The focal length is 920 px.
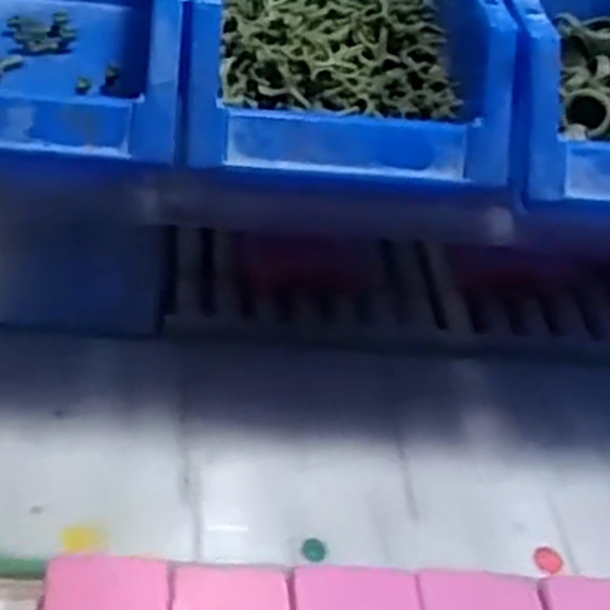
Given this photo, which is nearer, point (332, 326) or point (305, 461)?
point (305, 461)

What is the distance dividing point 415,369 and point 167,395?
0.122m

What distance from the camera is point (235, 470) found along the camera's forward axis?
0.403 m

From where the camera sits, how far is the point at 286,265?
506 millimetres

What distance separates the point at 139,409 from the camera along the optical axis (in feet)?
1.360

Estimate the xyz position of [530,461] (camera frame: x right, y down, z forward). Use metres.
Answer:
(0.097, 0.067, 0.432)

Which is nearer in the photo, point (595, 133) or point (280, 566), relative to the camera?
point (280, 566)

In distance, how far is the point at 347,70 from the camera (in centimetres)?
38.0

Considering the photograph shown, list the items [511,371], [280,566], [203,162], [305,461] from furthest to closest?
[511,371] → [305,461] → [280,566] → [203,162]

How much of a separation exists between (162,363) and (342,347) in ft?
0.301

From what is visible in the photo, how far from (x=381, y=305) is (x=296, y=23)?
6.82 inches

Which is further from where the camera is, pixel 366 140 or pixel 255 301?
pixel 255 301

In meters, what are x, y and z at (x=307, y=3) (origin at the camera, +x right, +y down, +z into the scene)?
(0.002, -0.136, 0.404)

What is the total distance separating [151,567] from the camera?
358mm

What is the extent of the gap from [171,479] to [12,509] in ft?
0.214

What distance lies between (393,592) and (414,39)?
0.224 metres

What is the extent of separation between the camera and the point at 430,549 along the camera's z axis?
0.396 metres

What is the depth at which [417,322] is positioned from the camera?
1.630 feet

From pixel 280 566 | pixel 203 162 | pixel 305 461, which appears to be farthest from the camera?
pixel 305 461

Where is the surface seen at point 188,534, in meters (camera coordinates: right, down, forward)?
(-0.047, 0.090, 0.381)

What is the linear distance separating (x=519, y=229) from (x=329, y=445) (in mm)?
124

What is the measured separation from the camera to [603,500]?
429mm

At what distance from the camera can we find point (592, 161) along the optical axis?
356mm
